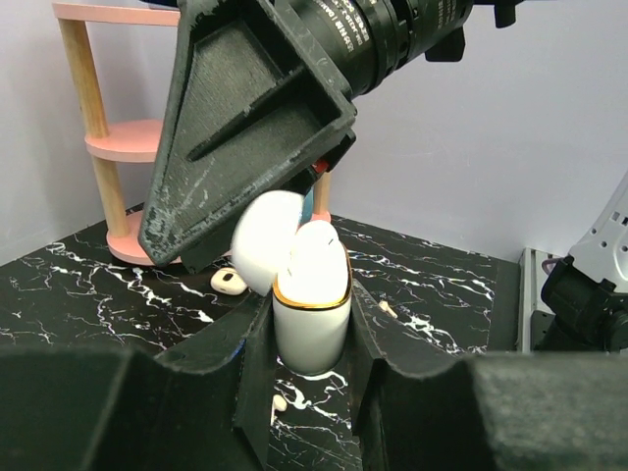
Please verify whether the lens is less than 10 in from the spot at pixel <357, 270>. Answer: No.
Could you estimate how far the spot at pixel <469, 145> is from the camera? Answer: About 71.1 cm.
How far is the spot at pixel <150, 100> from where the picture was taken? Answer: About 75.3 cm.
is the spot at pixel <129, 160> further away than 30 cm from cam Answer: Yes.
